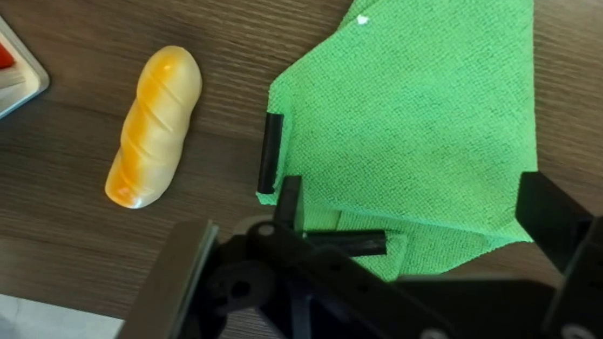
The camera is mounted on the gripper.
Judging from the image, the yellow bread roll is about 4.1 inches long.
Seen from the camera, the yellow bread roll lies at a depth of 8.5 inches.
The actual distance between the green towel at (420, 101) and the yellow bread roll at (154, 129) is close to 5.8 inches.
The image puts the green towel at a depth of 8.8 inches.
